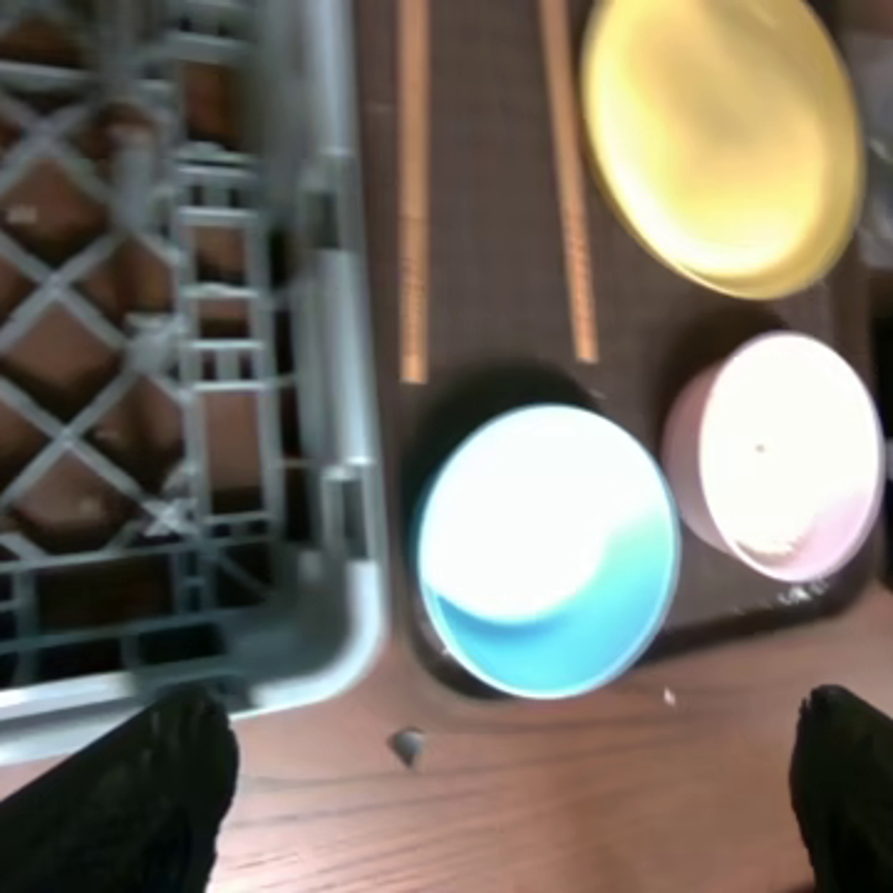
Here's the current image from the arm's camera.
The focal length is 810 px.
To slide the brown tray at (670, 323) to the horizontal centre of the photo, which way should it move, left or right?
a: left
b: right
a
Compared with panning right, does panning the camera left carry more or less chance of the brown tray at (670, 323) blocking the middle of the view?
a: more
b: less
b
